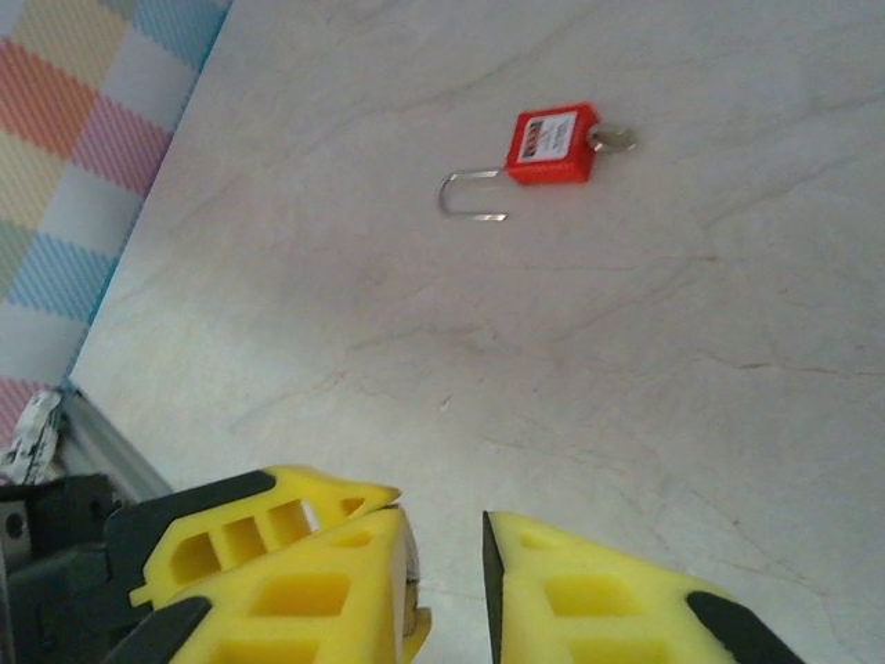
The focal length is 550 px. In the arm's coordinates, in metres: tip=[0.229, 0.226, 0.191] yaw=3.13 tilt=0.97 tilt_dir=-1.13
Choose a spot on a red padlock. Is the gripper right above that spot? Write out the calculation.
Red padlock: pixel (557, 141)
Where the gripper would land: (671, 540)
Offset right in the image ≈ -0.020 m
Offset up in the image ≈ 0.206 m
Image right, in the arm's axes = (cos(yaw), sin(yaw)) = (cos(3.13), sin(3.13)) = (-1.000, 0.012)
Image up, in the arm's axes = (-sin(yaw), cos(yaw)) = (-0.012, -1.000)
Move = offset right × image right + offset up × image up = -0.020 × (-1.000, 0.012) + 0.206 × (-0.012, -1.000) = (0.018, -0.206) m
Goal = tip + move = (0.229, 0.226) + (0.018, -0.206) = (0.247, 0.020) m
Distance to move = √(0.018² + (-0.206)²) = 0.207 m
Lined up (within 0.02 m)? 0.207 ≥ 0.02, so no
